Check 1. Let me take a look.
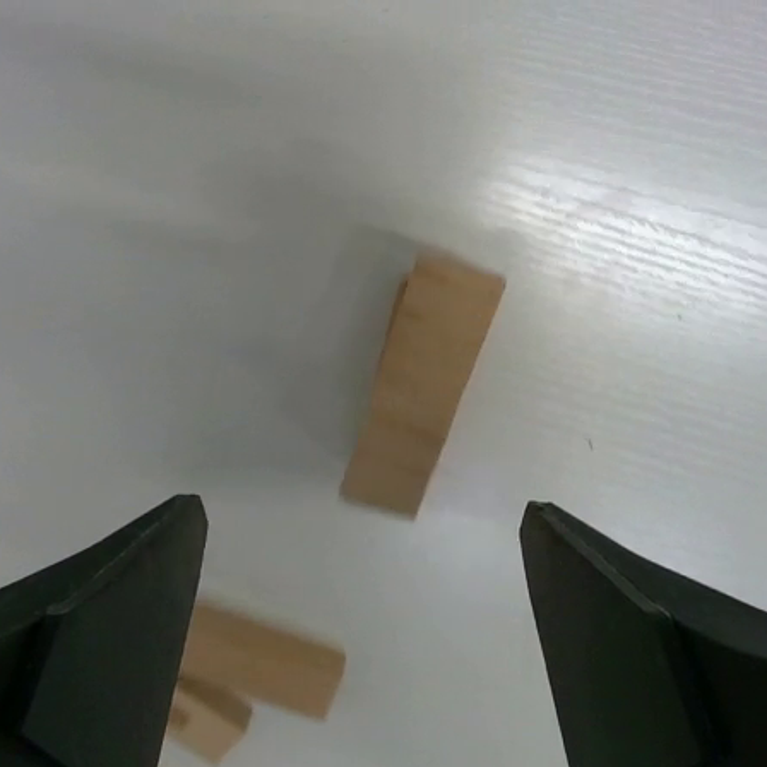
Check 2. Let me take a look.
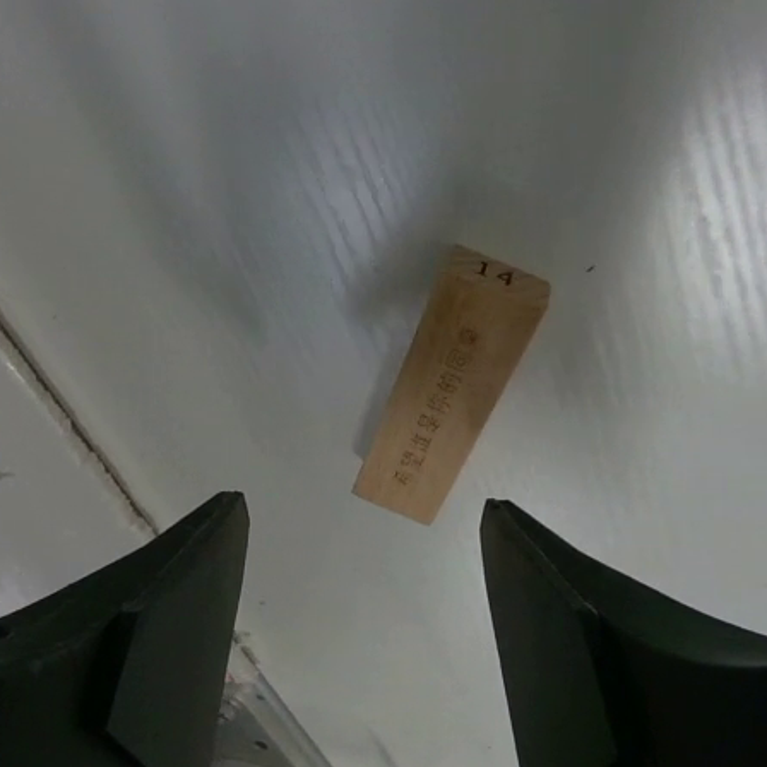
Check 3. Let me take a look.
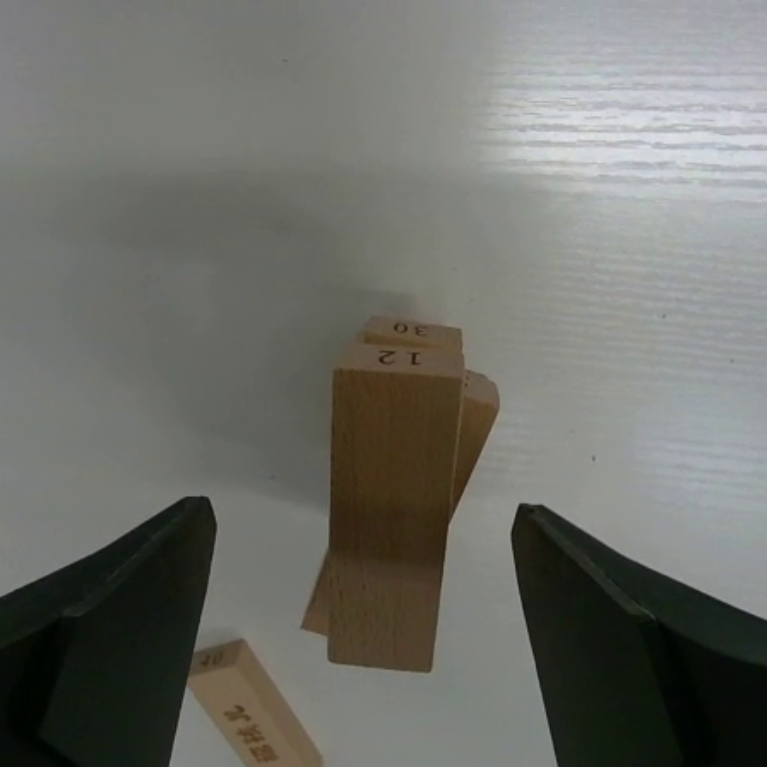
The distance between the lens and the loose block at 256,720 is 27 centimeters.
